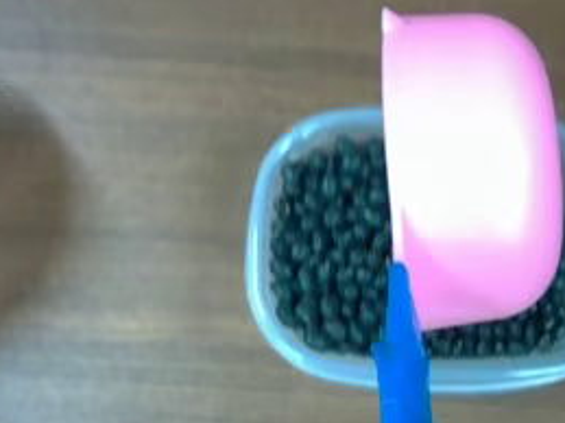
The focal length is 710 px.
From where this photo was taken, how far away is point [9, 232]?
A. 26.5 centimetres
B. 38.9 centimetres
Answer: B
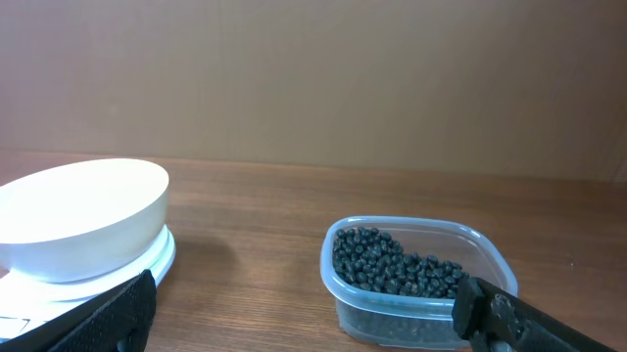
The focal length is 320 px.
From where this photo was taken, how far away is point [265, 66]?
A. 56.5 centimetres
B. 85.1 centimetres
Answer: A
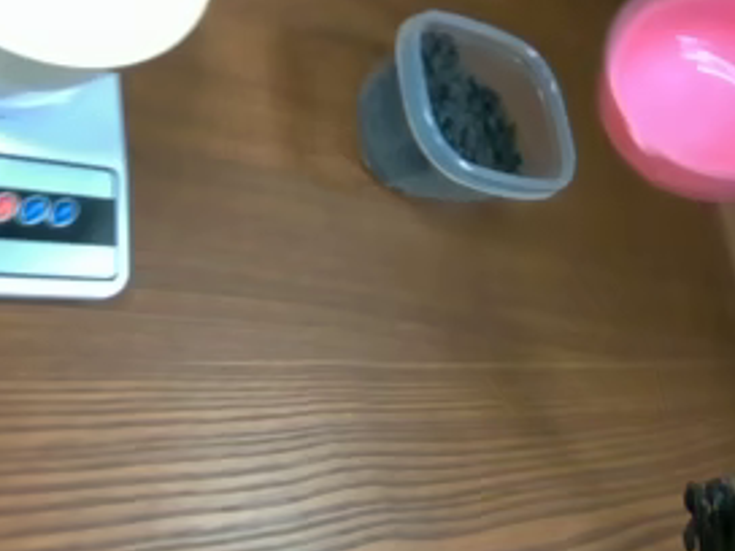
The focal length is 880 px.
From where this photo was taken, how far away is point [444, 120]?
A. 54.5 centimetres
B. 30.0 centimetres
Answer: A
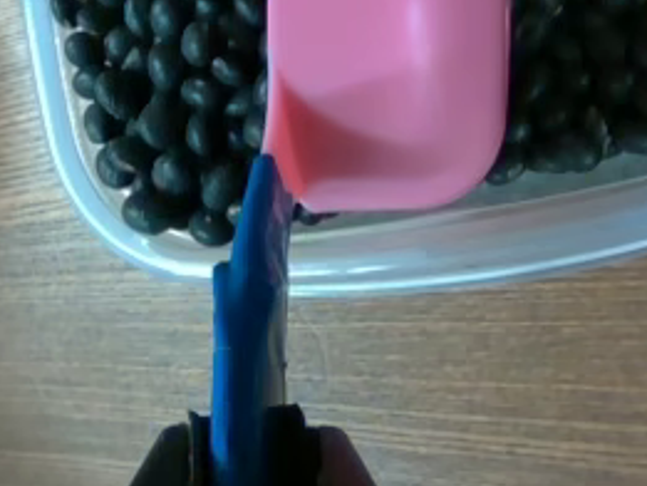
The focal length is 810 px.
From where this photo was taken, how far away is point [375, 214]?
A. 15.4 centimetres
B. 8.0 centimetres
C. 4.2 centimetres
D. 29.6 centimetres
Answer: A
